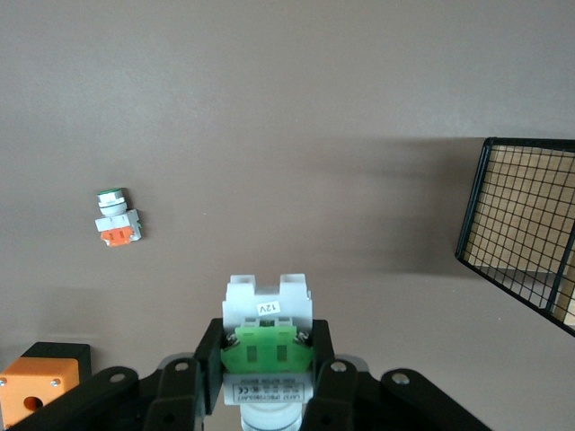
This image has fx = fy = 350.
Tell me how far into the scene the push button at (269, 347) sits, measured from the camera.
5.6 inches

